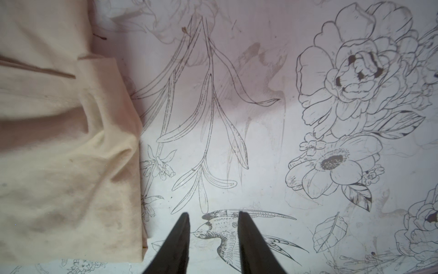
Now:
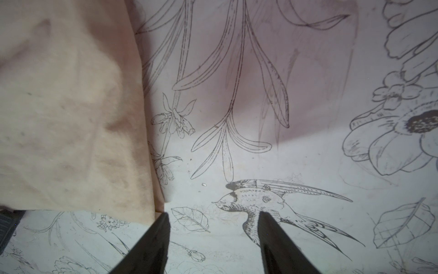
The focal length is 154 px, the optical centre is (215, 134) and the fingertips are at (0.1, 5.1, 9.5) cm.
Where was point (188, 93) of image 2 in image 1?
[170, 145]
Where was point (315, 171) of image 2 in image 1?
[269, 199]
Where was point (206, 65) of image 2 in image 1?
[184, 125]
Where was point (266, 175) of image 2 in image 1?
[234, 205]
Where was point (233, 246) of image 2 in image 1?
[209, 269]
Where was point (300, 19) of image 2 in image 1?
[250, 99]
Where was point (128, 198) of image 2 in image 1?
[120, 238]
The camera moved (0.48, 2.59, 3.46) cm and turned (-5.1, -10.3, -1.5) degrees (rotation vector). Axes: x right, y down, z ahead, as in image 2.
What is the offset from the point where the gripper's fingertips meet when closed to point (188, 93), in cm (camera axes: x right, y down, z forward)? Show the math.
In image 1: (170, 145)
Lens distortion: small, but non-square pixels can throw off triangulation
Depth ≈ 12.4 cm
Right of the camera ≈ -2.1 cm
Down from the camera ≈ -3.1 cm
From the fingertips = (right, down, depth) − fingertips = (-2.1, -3.1, 12.4) − (0.1, 5.1, 9.5) = (-2.2, -8.2, 2.9) cm
Between the fingers? no
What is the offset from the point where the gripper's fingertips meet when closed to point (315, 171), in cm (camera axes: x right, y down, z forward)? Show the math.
In image 1: (269, 199)
Lens distortion: small, but non-square pixels can throw off triangulation
Depth ≈ 13.0 cm
Right of the camera ≈ 8.4 cm
Down from the camera ≈ 2.9 cm
From the fingertips = (right, down, depth) − fingertips = (8.4, 2.9, 13.0) − (0.1, 5.1, 9.5) = (8.3, -2.2, 3.5) cm
Between the fingers? no
